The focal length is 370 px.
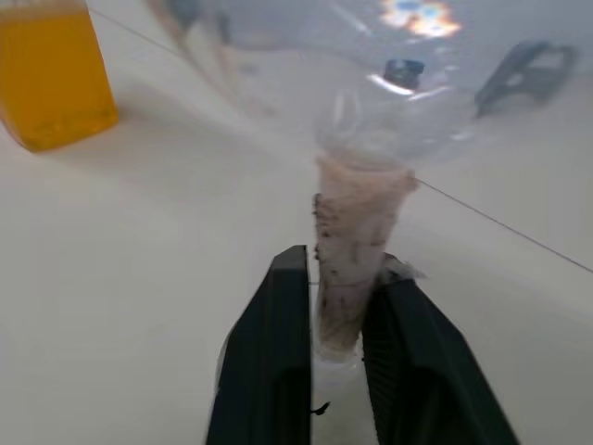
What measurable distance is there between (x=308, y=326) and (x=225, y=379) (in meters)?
0.017

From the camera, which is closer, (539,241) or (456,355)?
(456,355)

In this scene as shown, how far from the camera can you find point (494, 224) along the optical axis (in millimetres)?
191

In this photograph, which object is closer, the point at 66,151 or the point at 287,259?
the point at 287,259

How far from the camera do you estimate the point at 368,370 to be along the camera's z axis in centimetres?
8.1

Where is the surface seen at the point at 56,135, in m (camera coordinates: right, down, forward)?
(-0.135, -0.050, 0.210)

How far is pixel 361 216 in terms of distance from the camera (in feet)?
0.215

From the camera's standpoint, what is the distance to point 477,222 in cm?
19.1

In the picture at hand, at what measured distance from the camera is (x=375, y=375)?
0.075 meters

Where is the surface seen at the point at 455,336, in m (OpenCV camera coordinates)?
(0.030, 0.021, 0.067)

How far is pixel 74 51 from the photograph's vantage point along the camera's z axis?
0.200m

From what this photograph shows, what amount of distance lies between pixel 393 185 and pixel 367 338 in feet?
0.115

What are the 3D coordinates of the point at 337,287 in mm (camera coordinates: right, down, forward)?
(10, 13, 75)

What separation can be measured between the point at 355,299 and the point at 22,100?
21.0 centimetres

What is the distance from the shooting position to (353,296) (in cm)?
7.5

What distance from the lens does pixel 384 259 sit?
0.074 metres

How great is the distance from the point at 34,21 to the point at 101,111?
0.053 metres

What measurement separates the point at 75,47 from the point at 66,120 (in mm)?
40

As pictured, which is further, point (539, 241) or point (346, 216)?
point (539, 241)

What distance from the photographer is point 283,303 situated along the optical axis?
0.069 meters

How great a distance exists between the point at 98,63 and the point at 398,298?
0.222 metres
